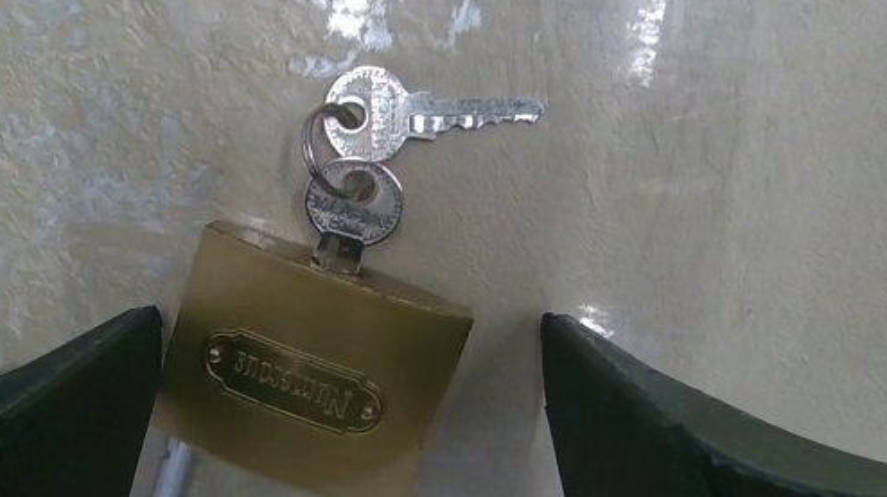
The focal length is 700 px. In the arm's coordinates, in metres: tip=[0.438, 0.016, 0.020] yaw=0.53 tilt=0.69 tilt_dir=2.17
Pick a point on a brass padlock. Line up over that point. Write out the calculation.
Brass padlock: pixel (313, 384)
Going straight down, the gripper lands at: (351, 331)
Offset right in the picture ≈ -0.007 m
Offset up in the picture ≈ -0.008 m
Picture right, in the arm's axes = (cos(yaw), sin(yaw)) = (cos(0.53), sin(0.53)) = (0.863, 0.506)
Picture up, in the arm's axes = (-sin(yaw), cos(yaw)) = (-0.506, 0.863)
Move = offset right * picture right + offset up * picture up = -0.007 * (0.863, 0.506) + (-0.008) * (-0.506, 0.863) = (-0.002, -0.010) m
Target = tip + move = (0.438, 0.016) + (-0.002, -0.010) = (0.436, 0.006) m
Length of the move = sqrt((-0.002)^2 + (-0.010)^2) = 0.010 m
Lined up before moving (within 0.02 m)? 0.010 < 0.02, so yes
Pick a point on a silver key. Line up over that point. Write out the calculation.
Silver key: pixel (356, 203)
Going straight down, the gripper lands at: (351, 331)
Offset right in the picture ≈ 0.000 m
Offset up in the picture ≈ 0.026 m
Picture right, in the arm's axes = (cos(yaw), sin(yaw)) = (cos(0.53), sin(0.53)) = (0.863, 0.506)
Picture up, in the arm's axes = (-sin(yaw), cos(yaw)) = (-0.506, 0.863)
Move = offset right * picture right + offset up * picture up = 0.000 * (0.863, 0.506) + 0.026 * (-0.506, 0.863) = (-0.013, 0.022) m
Target = tip + move = (0.438, 0.016) + (-0.013, 0.022) = (0.425, 0.038) m
Length of the move = sqrt((-0.013)^2 + 0.022^2) = 0.026 m
Lined up before moving (within 0.02 m)? 0.026 >= 0.02, so no
